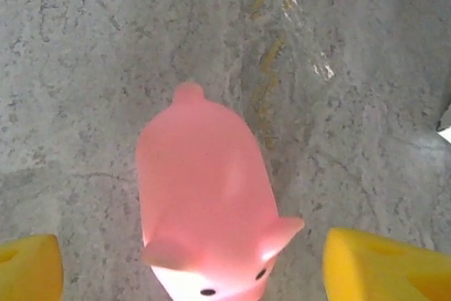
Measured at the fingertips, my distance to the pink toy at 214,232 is 1.3 cm.
